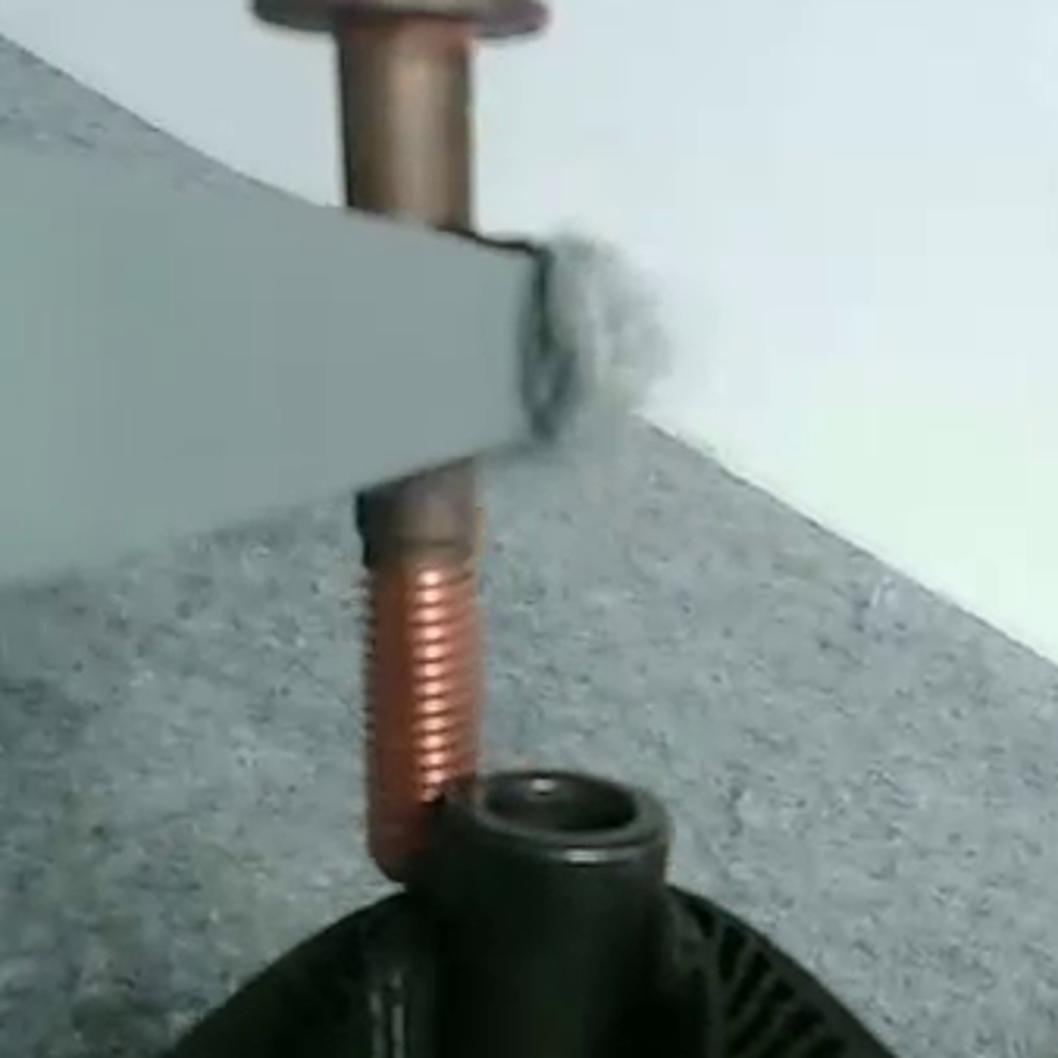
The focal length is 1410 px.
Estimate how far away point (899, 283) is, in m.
0.44
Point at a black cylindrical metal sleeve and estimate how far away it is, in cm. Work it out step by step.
Position in the image: (546, 884)
Endpoints: (432, 1005), (642, 1013)
Apparent span = sqrt((642 - 432)^2 + (1013 - 1005)^2) = 210 px
Physical span: about 1.7 cm
Distance from the camera = focal length * physical span / apparent span = 1410 * 1.7 / 210 = 11.4 cm
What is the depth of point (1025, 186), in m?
0.41
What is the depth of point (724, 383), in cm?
47.4
